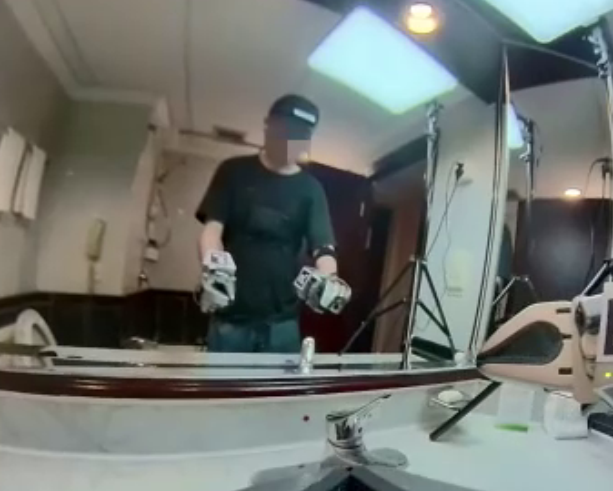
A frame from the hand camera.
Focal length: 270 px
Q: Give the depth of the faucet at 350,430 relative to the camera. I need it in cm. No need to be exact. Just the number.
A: 31
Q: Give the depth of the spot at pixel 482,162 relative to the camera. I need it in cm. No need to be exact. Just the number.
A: 101
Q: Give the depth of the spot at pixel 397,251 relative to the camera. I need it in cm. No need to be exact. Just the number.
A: 204
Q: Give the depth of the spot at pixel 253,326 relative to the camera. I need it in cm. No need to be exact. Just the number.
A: 103
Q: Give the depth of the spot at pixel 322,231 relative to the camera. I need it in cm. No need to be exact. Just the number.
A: 110
